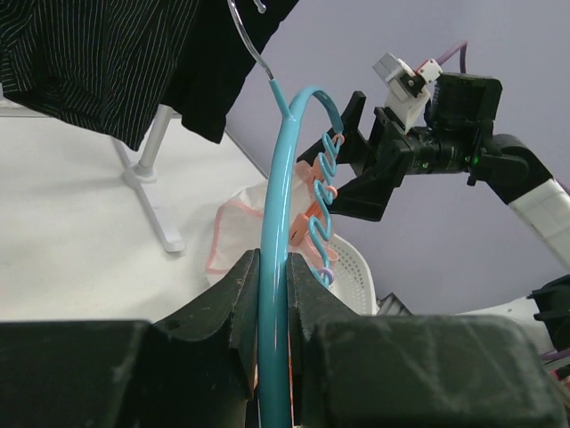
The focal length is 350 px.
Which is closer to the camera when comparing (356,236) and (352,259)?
(352,259)

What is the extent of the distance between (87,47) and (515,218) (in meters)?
0.80

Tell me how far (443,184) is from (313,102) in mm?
384

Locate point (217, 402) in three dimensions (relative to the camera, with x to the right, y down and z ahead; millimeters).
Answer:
(-13, 35, 66)

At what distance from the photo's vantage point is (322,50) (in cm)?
87.2

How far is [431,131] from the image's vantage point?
0.41 metres

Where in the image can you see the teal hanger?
[284, 178]

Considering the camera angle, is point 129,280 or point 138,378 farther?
point 129,280

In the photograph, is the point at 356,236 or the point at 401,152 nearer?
the point at 401,152

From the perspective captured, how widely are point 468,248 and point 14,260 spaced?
848mm

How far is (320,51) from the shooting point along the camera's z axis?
0.88 metres

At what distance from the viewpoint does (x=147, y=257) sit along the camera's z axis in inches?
22.51

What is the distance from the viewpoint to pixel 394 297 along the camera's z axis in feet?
3.02

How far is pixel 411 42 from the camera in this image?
30.21 inches

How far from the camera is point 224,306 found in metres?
0.09

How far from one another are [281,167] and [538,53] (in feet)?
2.49

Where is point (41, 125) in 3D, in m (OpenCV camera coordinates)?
(-0.445, -0.169, 0.622)

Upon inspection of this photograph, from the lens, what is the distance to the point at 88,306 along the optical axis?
0.47 metres
